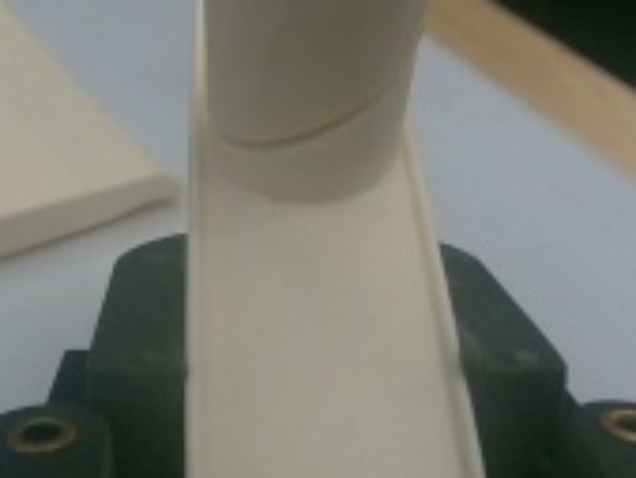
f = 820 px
From the viewpoint of this photo, the spot at pixel x=16, y=423 is 0.07m away.
In this image, the depth of the spot at pixel x=581, y=129 is roughly 0.42m.
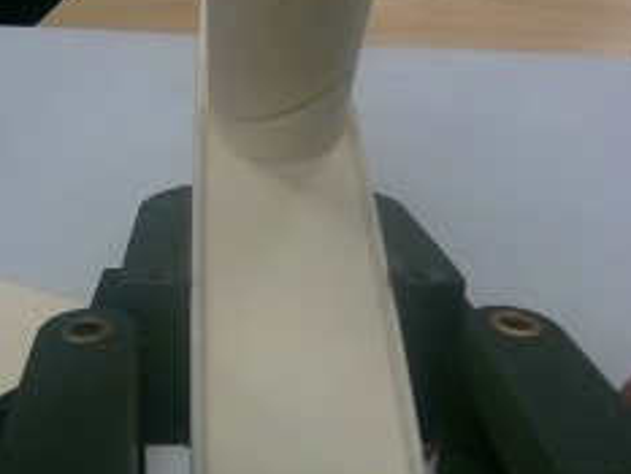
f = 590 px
From the viewpoint of this photo, the spot at pixel x=177, y=169 is 0.27m away.
In this image, the depth of the spot at pixel x=437, y=52 is roughly 0.29m.
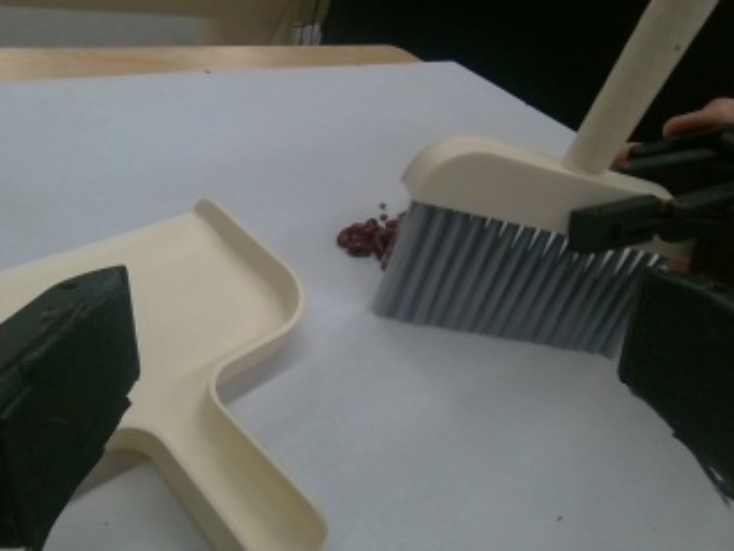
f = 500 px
From the viewpoint of this photo, the spot at pixel x=381, y=102 is 0.51m away.
In this image, the depth of the spot at pixel x=150, y=347 is roughly 0.20m.
